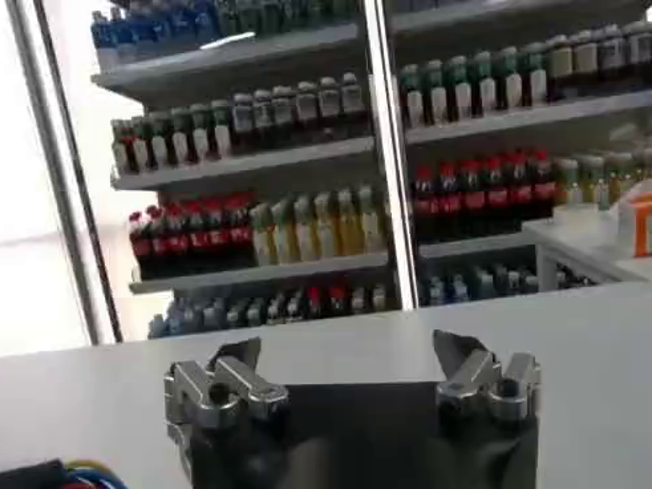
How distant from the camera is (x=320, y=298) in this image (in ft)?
4.75

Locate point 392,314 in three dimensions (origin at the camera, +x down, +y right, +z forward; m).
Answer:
(0.100, 0.096, 0.629)

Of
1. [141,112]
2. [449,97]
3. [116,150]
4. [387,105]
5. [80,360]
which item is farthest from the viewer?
[141,112]

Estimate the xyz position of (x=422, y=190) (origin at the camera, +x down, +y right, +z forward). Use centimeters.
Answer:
(-16.6, 30.2, 136.0)

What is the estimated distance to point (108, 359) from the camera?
2.081 feet

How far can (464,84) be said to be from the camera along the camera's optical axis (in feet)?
4.32

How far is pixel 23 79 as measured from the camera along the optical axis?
2081 mm

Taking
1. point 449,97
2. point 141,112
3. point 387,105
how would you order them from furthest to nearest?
point 141,112 → point 449,97 → point 387,105

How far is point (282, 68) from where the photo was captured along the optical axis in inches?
61.33

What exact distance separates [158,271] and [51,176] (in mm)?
1061

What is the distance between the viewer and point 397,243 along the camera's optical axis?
1.26 metres

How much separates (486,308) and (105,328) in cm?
216.7

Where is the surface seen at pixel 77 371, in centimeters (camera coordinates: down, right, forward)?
(17.4, -34.1, 60.7)

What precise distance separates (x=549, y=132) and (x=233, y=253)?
47.21 inches

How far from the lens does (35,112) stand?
210.9 centimetres

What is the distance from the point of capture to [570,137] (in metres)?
1.56

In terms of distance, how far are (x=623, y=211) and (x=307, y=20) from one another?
3.545ft

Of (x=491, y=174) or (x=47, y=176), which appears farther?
(x=47, y=176)

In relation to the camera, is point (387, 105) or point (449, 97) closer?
point (387, 105)

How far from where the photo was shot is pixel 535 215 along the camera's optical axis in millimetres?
1331

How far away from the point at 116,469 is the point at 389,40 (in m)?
1.17

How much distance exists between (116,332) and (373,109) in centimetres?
107.9

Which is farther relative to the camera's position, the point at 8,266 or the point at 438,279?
the point at 8,266
